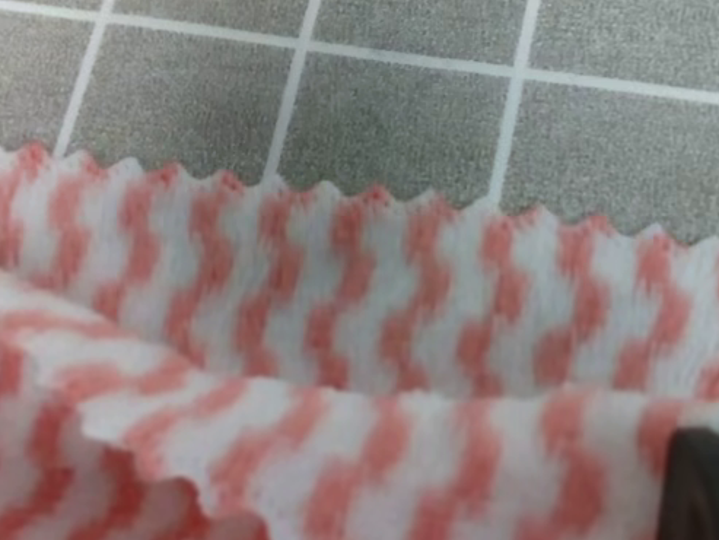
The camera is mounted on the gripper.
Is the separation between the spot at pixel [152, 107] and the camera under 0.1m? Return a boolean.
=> false
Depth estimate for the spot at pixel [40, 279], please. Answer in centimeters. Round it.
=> around 19cm
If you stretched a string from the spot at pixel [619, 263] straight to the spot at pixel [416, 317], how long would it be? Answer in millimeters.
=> around 42mm
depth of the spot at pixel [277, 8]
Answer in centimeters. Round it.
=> around 21cm
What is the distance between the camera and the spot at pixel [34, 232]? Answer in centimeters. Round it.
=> around 20cm
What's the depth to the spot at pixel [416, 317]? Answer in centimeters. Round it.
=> around 18cm
